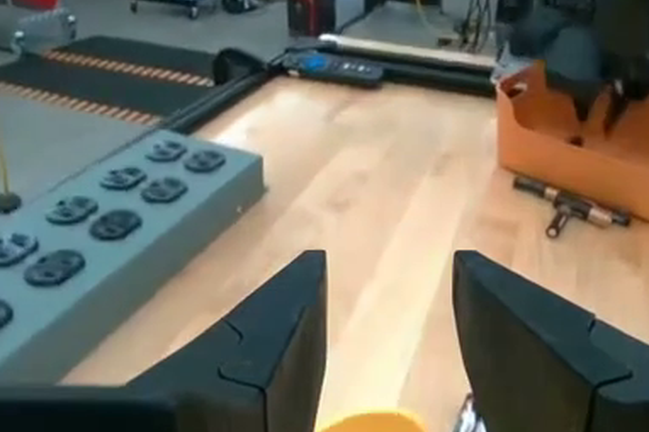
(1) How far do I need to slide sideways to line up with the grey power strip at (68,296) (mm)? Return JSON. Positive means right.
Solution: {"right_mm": -171}
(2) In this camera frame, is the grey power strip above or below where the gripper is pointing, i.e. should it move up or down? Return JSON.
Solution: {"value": "down"}
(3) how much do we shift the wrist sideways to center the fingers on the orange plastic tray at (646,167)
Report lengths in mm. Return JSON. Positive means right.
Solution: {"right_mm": 228}
